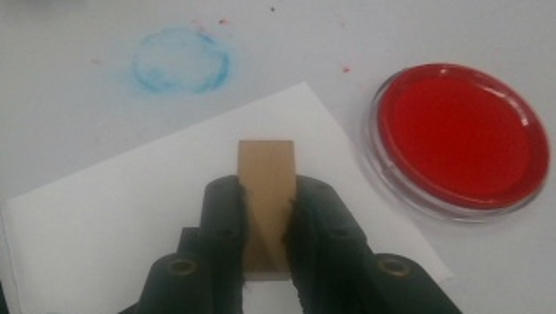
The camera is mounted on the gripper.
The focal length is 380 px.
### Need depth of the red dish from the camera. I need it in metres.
0.166

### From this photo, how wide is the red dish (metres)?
0.077

